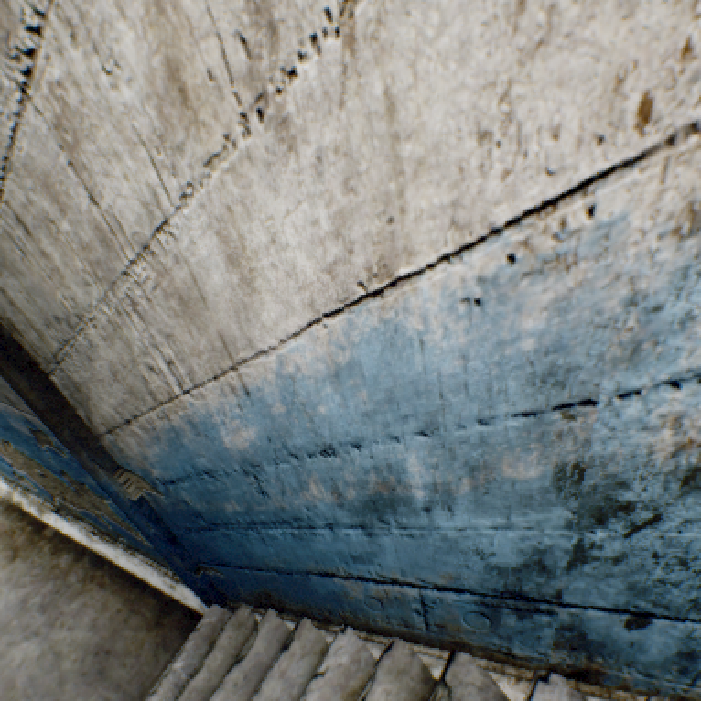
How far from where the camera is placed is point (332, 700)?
6.52 ft

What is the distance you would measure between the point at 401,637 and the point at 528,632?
682mm

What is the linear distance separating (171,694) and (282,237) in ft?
9.19

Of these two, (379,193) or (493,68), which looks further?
(379,193)

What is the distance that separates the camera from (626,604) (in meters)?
1.07

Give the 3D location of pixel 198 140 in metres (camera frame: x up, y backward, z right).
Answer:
(0.28, -0.84, -0.21)

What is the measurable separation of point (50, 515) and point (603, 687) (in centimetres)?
373

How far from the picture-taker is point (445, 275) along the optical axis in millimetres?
770

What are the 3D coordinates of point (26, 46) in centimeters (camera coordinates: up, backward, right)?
(42, -86, -45)

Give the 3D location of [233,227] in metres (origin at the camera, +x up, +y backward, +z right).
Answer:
(0.18, -0.92, -0.18)

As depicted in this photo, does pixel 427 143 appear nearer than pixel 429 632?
Yes

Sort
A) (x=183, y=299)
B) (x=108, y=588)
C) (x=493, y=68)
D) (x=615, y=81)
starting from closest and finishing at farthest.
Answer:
(x=615, y=81) < (x=493, y=68) < (x=183, y=299) < (x=108, y=588)

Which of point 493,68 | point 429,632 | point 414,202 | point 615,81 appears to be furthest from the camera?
point 429,632

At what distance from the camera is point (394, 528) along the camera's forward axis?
1.36m

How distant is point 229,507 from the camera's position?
1908 millimetres

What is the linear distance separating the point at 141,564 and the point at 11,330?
222 cm

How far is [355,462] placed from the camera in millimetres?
1236

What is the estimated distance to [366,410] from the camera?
1078mm

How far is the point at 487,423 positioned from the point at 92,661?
3.30 m

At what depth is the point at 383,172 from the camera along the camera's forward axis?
717mm

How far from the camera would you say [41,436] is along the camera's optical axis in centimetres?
259

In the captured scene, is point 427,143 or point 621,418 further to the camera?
point 621,418

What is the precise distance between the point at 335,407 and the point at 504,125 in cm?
64
